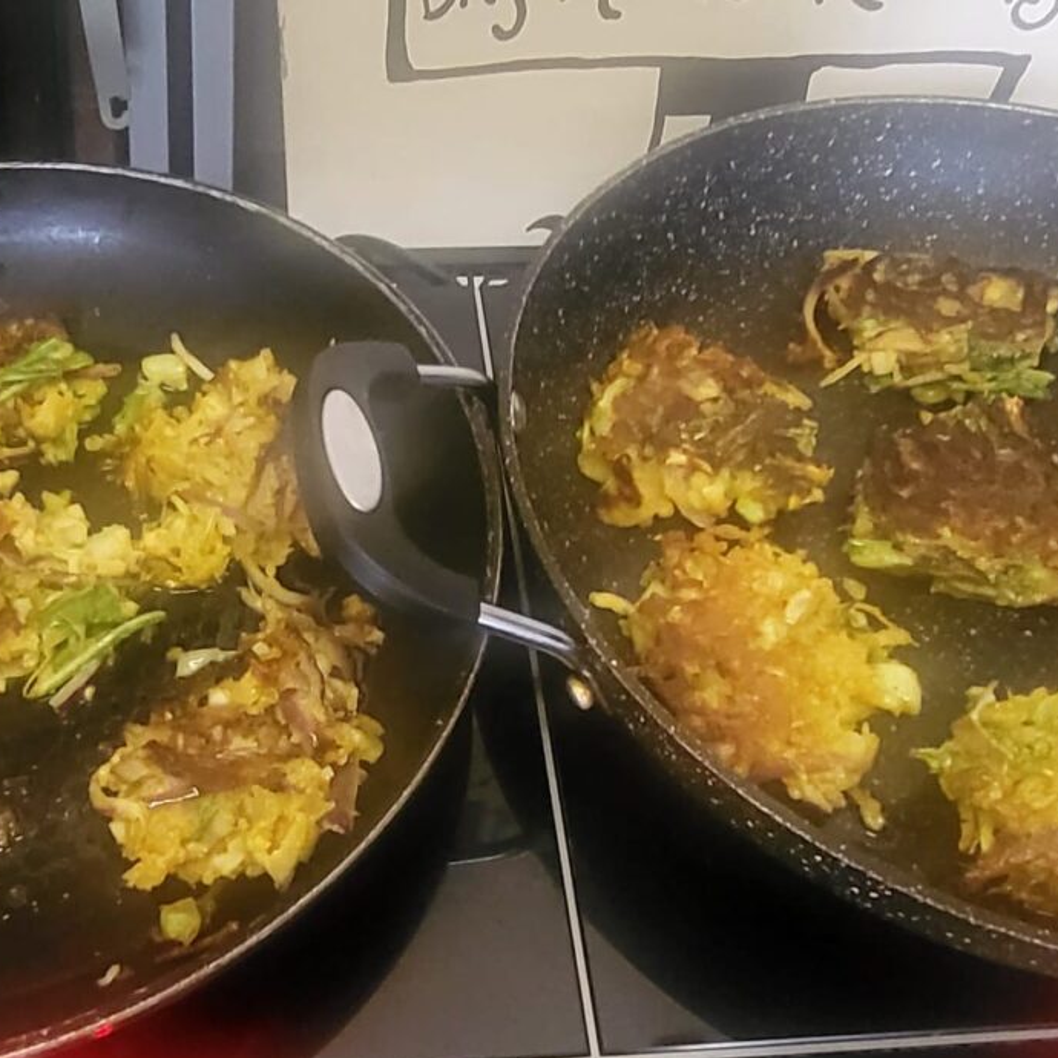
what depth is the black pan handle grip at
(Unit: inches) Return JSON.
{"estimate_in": 16.8}
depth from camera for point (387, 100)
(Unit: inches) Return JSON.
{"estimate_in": 20.5}
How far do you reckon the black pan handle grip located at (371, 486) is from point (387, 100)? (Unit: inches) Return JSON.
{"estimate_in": 5.9}
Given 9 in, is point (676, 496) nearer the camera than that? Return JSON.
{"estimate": false}
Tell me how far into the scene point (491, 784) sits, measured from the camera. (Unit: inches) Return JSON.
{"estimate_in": 17.8}
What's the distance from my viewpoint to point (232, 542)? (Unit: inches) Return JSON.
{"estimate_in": 19.5}
